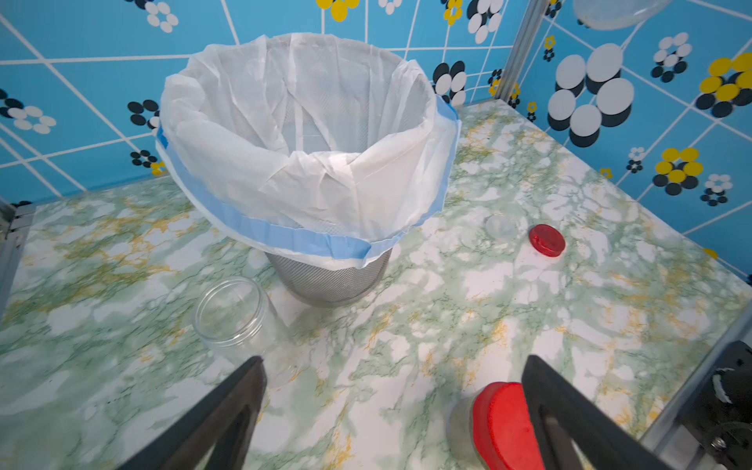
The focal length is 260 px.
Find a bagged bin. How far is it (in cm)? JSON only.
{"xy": [309, 132], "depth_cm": 39.0}
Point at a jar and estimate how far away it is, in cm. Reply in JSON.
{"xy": [239, 325], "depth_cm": 20.7}
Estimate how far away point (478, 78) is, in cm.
83.0
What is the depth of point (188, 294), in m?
0.39
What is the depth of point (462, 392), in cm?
34.6
